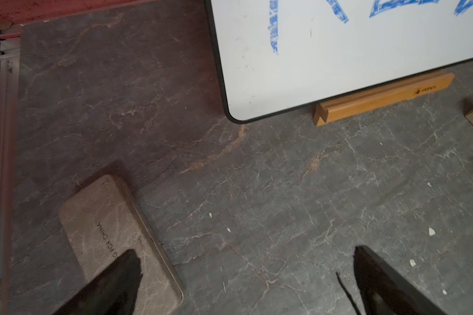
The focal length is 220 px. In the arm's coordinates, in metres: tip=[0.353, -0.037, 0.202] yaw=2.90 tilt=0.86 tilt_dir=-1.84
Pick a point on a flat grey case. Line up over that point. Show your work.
Flat grey case: pixel (120, 237)
Where the gripper would land: (241, 239)
Error right in the picture ≈ -0.130 m
Error up in the picture ≈ 0.003 m
Picture right, in the arm's axes = (cos(yaw), sin(yaw)) = (cos(2.90), sin(2.90)) = (-0.971, 0.239)
Picture up, in the arm's axes = (-sin(yaw), cos(yaw)) = (-0.239, -0.971)
Move = error right · picture right + error up · picture up = -0.130 · (-0.971, 0.239) + 0.003 · (-0.239, -0.971) = (0.126, -0.034) m
Target = tip + move = (0.353, -0.037) + (0.126, -0.034) = (0.479, -0.071) m
Distance to move = √(0.126² + (-0.034)²) = 0.131 m
Lined up before moving (within 0.02 m)? 0.131 ≥ 0.02, so no
